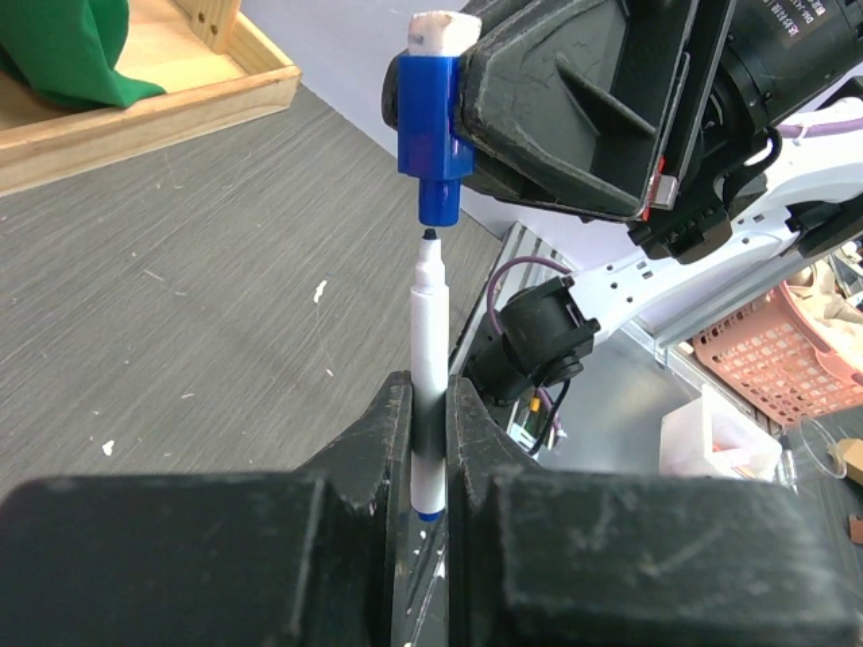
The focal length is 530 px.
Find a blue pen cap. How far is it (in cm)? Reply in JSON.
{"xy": [436, 158], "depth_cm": 10.3}
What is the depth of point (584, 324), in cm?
46.5
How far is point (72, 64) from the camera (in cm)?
38.8
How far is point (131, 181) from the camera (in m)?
0.48
